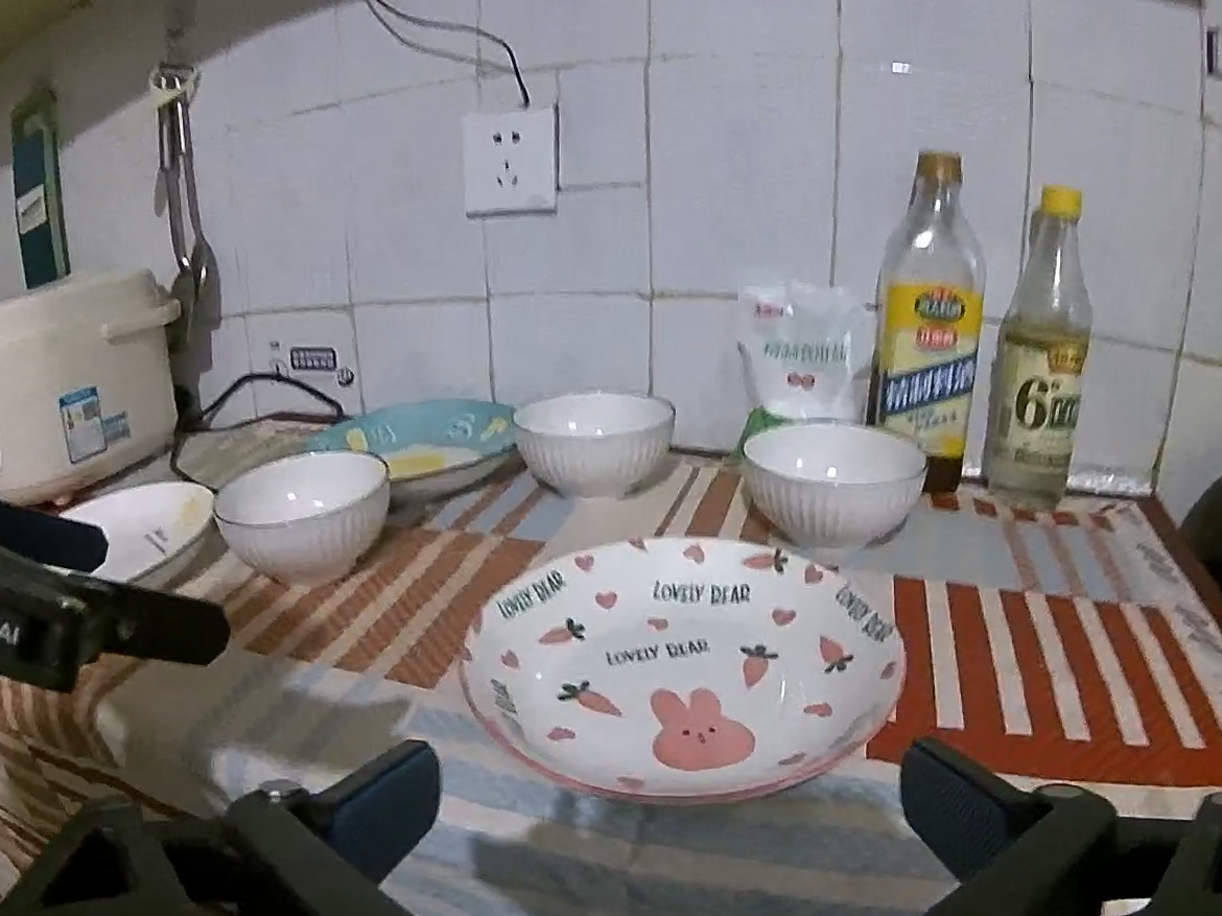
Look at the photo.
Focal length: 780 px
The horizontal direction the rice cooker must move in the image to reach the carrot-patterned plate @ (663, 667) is right.
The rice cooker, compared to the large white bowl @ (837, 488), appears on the left side in the image.
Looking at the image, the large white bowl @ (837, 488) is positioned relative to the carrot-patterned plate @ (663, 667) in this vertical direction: up.
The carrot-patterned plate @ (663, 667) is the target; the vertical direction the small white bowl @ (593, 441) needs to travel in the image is down.
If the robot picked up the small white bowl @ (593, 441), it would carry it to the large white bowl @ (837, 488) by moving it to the right in the frame.
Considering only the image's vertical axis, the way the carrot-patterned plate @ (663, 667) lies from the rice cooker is down.
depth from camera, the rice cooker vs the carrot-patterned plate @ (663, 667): farther
